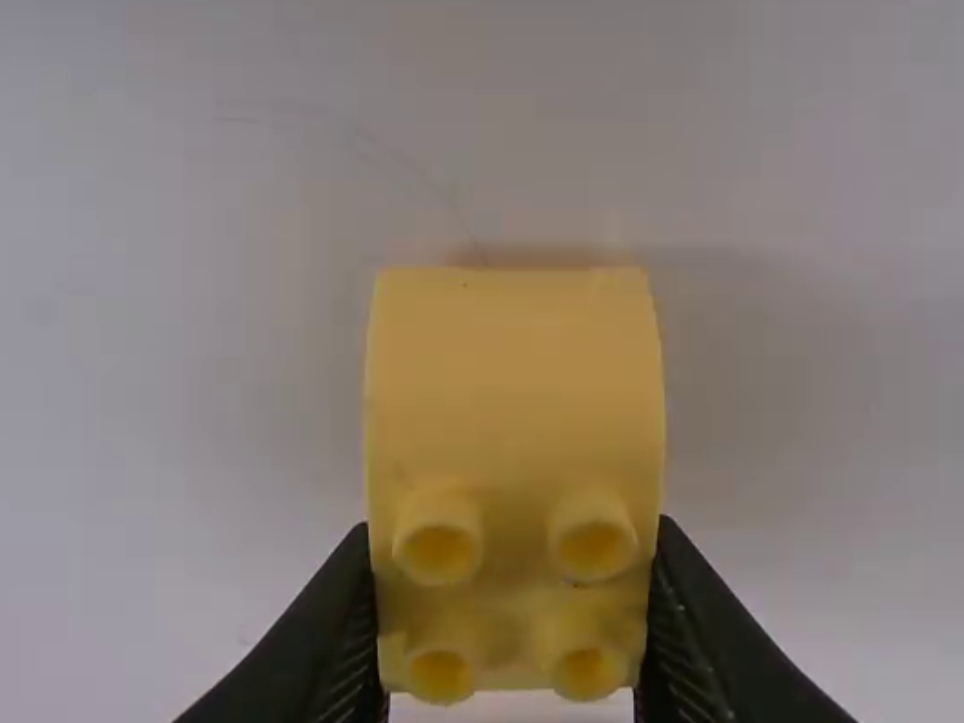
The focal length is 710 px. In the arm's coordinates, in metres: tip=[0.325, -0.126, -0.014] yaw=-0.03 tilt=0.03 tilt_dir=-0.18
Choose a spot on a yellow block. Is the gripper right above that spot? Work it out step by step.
Yellow block: at (516, 382)
Spot straight below the gripper: (522, 560)
Offset right in the image ≈ 0.000 m
Offset up in the image ≈ 0.030 m
Image right, in the arm's axes = (cos(yaw), sin(yaw)) = (cos(-0.03), sin(-0.03)) = (1.000, -0.030)
Image up, in the arm's axes = (-sin(yaw), cos(yaw)) = (0.030, 1.000)
Move = offset right * image right + offset up * image up = 0.000 * (1.000, -0.030) + 0.030 * (0.030, 1.000) = (0.001, 0.030) m
Goal = tip + move = (0.325, -0.126) + (0.001, 0.030) = (0.326, -0.096) m
Distance to move = sqrt(0.001^2 + 0.030^2) = 0.030 m
Lined up (within 0.02 m)? 0.030 >= 0.02, so no
